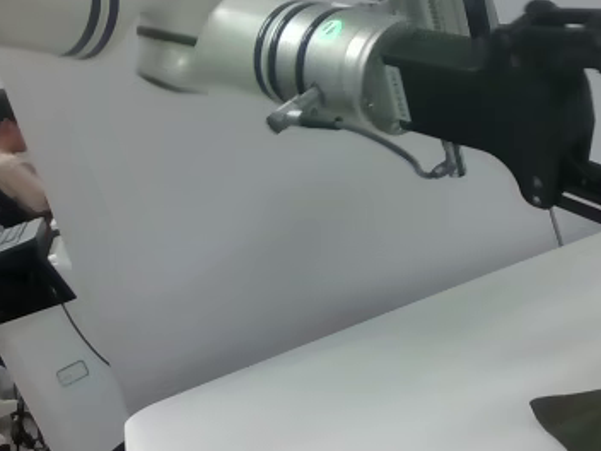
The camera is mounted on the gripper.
distance from camera to the spot at [161, 214]: 0.86m
distance from camera to the spot at [282, 298]: 0.88m
distance from camera to the spot at [21, 76]: 0.83m
distance from camera to the spot at [477, 298]: 0.83m
distance from camera to the spot at [485, 103]: 0.46m
distance from camera to the spot at [482, 443]: 0.56m
viewer distance to the spot at [405, 323]: 0.83m
real distance the spot at [282, 298] to the spot at [405, 323]: 0.11m
